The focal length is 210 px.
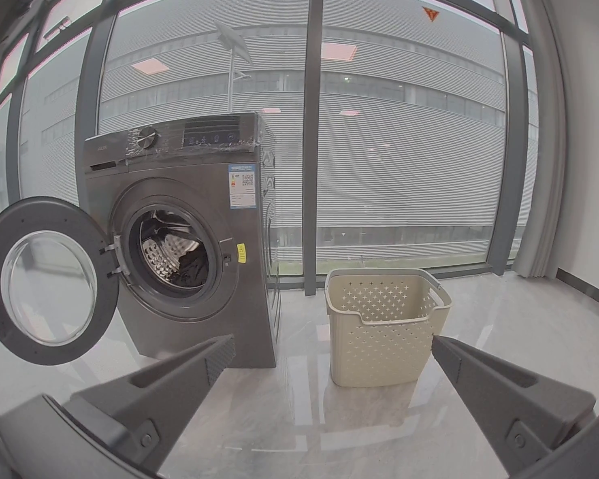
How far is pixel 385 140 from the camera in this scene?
3.370 feet

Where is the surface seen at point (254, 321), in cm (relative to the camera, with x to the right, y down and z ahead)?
(-14.3, 25.3, 63.2)

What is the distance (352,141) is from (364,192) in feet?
0.967

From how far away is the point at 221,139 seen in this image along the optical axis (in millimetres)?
460

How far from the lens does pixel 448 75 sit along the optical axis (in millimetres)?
874

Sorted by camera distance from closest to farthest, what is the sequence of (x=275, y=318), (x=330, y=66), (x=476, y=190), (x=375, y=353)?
(x=375, y=353)
(x=275, y=318)
(x=330, y=66)
(x=476, y=190)

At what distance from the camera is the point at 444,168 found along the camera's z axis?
1.073 metres

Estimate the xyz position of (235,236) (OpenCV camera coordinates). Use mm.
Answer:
(-166, -8, 544)

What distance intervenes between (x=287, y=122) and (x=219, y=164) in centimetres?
71.6

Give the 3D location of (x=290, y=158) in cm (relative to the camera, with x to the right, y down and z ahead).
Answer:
(-5.6, -43.4, 108.8)

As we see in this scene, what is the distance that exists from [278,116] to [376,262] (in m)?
1.043

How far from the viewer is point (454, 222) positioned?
1.191 metres

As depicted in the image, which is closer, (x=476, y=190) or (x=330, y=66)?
(x=330, y=66)

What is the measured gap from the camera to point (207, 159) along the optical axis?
0.479 m

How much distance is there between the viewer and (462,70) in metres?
0.850

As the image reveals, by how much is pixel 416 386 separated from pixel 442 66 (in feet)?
5.511

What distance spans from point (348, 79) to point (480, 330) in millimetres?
1456

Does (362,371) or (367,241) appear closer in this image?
(362,371)

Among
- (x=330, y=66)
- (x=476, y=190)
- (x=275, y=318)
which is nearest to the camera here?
(x=275, y=318)

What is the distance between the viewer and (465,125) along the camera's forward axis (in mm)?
974

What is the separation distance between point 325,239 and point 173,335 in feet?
2.910

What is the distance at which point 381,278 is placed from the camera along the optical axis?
0.726 m

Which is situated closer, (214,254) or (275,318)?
(214,254)
